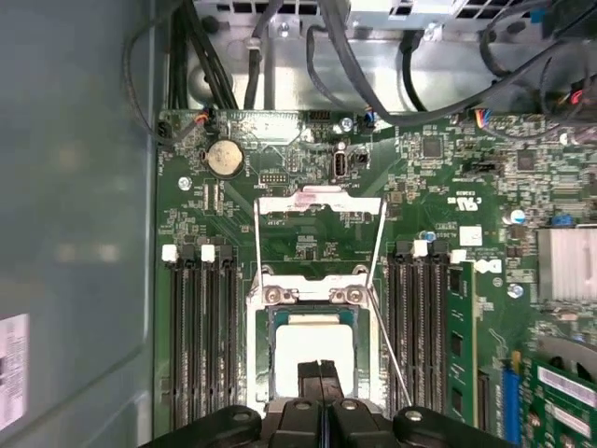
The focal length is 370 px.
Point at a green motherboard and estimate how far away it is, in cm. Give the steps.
Location: (297, 217)
Opposite edges: (156, 273), (538, 273)
Span in the image = 538 - 156 = 382 px
Real span ≈ 22.5 cm
Depth = focal length * real span / span in the image = 370 * 22.5 / 382 = 21.8 cm
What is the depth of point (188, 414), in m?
0.206
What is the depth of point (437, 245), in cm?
20.0
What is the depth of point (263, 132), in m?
0.218
